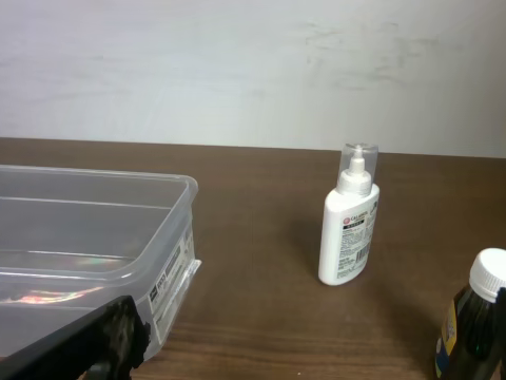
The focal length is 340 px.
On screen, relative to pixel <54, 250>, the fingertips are lower.
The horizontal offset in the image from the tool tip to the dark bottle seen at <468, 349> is 10.7 cm right.
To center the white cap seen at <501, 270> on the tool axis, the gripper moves 11.7 cm right and 5.6 cm down.
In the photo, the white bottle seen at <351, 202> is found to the right of the gripper.
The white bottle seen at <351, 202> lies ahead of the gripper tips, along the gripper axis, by 18.7 cm.
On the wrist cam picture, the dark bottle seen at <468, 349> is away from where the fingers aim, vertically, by 11.5 cm down.
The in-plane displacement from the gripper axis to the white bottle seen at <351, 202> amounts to 4.0 cm right and 5.9 cm down.
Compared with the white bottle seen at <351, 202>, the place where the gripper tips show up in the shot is lower.
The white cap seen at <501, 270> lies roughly 15.8 cm from the fingertips.
